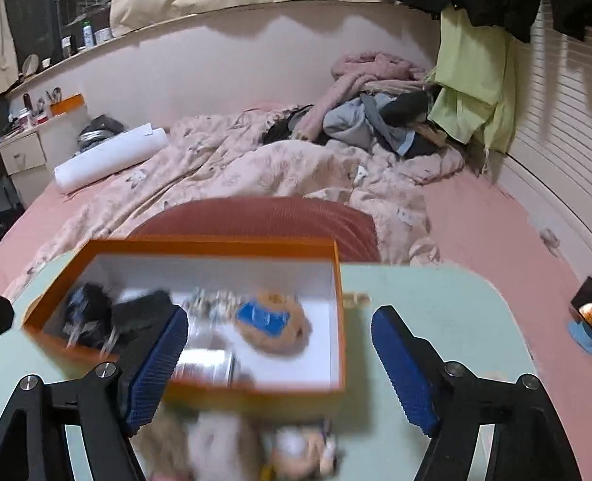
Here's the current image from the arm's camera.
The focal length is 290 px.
How far off is the surface at (442,278) from whoever took this picture? -> Roughly 11.2 inches.
What distance separates the surface at (417,42) from the camera? -> It's about 37.6 inches away.
How far does the surface at (210,225) lie from the point of view of this shot? -> Close to 15.0 inches.
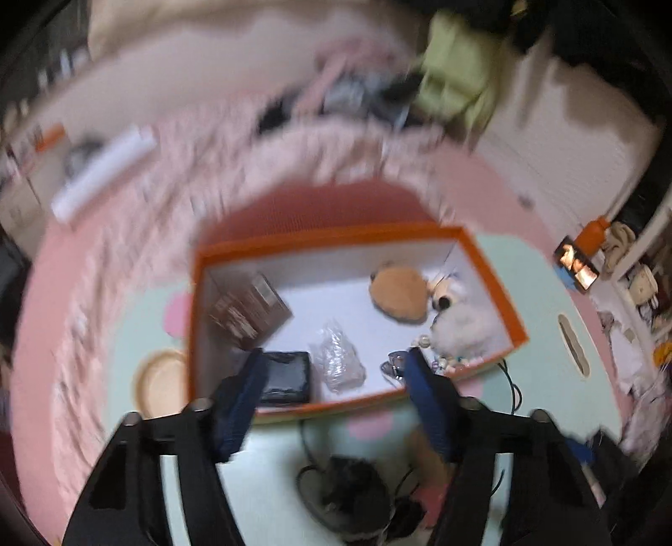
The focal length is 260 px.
How far off is the surface at (544,182) from whoever took this picture? -> Roughly 25.6 inches.
What distance separates the surface at (502,213) from the camera? -> It's about 24.3 inches away.
How far does the surface at (177,286) lie from the point of view of this shot? -> Close to 9.8 inches.
